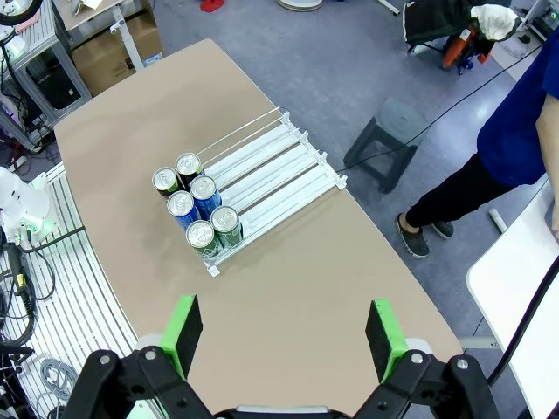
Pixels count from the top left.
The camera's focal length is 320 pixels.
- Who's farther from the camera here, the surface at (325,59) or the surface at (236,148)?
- The surface at (325,59)
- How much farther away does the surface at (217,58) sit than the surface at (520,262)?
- Approximately 0.17 m
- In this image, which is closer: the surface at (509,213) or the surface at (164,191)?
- The surface at (164,191)
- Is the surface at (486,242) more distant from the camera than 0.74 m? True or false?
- True
